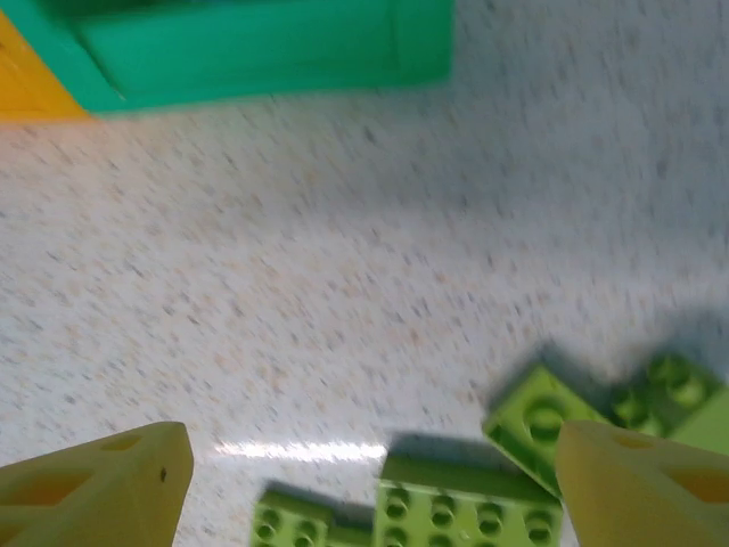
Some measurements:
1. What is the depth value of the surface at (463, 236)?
The surface at (463, 236) sits about 16.2 cm away.
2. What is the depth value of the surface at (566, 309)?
The surface at (566, 309) sits about 15.8 cm away.
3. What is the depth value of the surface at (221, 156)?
The surface at (221, 156) sits about 17.6 cm away.
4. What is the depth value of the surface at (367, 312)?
The surface at (367, 312) sits about 17.3 cm away.
